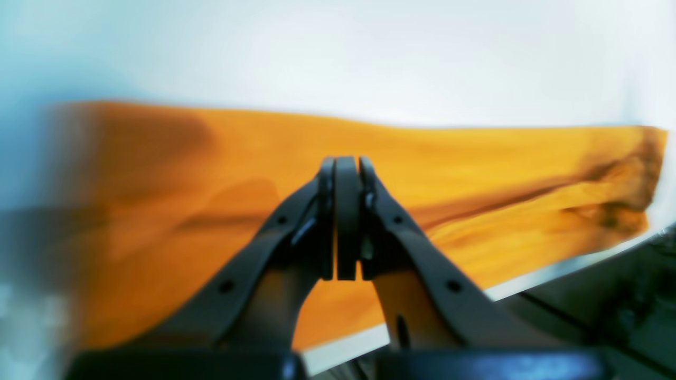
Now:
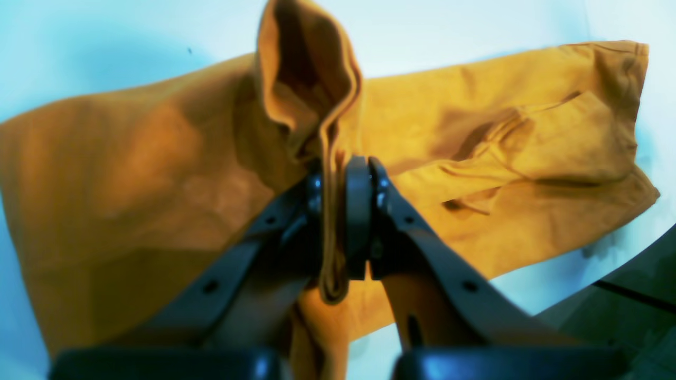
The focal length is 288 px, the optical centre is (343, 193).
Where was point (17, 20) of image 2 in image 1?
out of view
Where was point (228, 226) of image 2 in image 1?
hidden
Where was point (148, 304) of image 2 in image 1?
hidden
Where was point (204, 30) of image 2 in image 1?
[381, 24]
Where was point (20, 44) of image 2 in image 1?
out of view
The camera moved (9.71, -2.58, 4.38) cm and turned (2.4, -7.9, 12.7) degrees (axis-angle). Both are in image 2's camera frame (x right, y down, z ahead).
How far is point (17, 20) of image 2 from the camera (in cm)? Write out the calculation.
Match in image 1: out of view, so can't triangulate
Estimated depth ≈ 12.2 cm
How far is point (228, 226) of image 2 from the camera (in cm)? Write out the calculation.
Match in image 1: hidden, so can't triangulate
Estimated depth ≈ 14.4 cm
